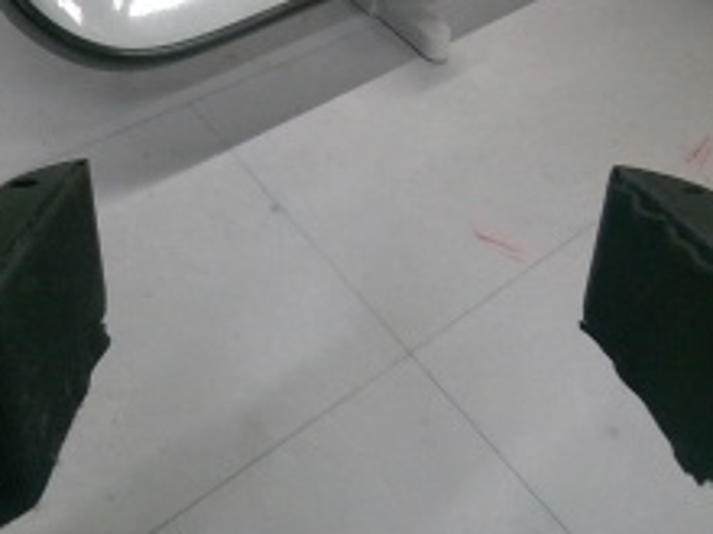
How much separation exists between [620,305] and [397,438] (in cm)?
6.5

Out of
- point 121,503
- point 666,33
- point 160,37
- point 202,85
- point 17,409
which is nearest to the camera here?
point 17,409

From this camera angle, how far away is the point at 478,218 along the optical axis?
0.19 meters

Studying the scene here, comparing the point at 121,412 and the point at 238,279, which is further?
the point at 238,279

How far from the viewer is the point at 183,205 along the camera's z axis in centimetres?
17.3

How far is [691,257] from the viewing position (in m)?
0.09

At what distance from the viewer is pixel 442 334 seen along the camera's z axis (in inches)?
6.57

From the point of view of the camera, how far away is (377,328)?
6.46 inches

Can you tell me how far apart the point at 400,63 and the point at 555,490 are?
0.13 metres

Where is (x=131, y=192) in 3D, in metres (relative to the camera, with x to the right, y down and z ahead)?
(-0.056, -0.019, 0.172)

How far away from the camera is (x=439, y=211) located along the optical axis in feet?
0.62

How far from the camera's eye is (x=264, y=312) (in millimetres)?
161

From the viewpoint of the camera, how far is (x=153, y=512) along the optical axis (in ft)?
0.43

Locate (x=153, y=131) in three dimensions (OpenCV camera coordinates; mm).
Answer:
(-54, -36, 185)

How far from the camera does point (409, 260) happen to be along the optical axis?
0.18 metres

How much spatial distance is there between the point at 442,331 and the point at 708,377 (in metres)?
0.09

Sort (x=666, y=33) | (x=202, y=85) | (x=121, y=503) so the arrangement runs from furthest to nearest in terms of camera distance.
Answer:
(x=666, y=33), (x=202, y=85), (x=121, y=503)

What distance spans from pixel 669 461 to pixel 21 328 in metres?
0.14

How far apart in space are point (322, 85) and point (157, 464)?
0.12 meters

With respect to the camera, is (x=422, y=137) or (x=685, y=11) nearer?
(x=422, y=137)

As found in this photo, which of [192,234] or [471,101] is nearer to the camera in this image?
[192,234]

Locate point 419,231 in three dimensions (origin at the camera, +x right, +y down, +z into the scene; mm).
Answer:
(16, -9, 183)

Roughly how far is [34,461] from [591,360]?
0.13m
